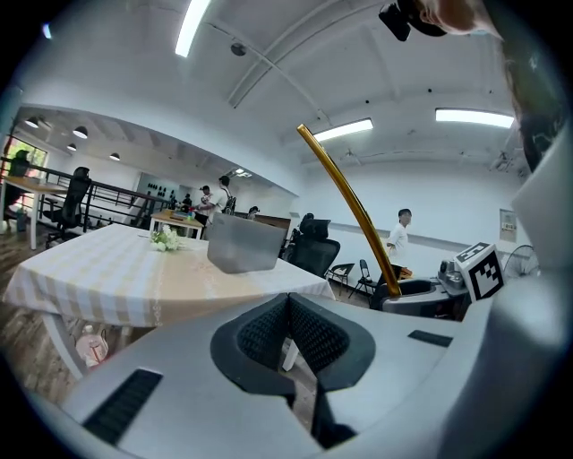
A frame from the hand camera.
What depth would a depth sensor at the camera report for the spot at (286, 134) (m)? Answer in JSON. Answer: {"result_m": 3.52}
At which pixel can you see any container, and how far away, in m? Answer in JSON. Answer: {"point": [243, 245], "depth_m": 0.61}
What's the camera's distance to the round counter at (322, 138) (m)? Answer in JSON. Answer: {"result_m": null}
Roughly how far is the spot at (208, 181) from the spot at (250, 129) in the actual scene (m)? Answer in JSON. Answer: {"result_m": 3.45}
